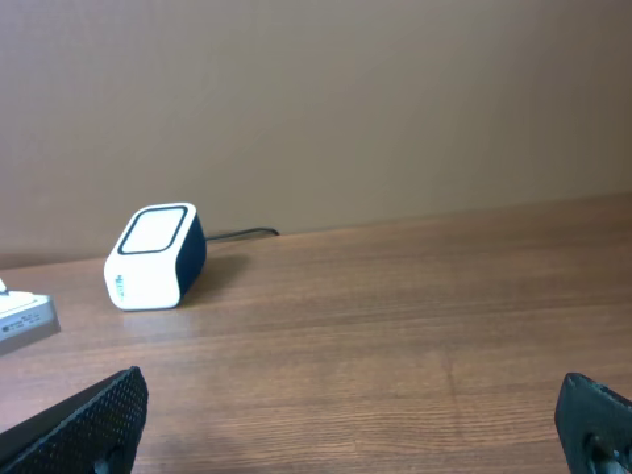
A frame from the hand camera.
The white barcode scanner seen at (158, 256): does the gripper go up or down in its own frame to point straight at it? down
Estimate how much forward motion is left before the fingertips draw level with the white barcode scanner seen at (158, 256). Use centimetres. 35.5 centimetres
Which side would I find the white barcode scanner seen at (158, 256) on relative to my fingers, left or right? left
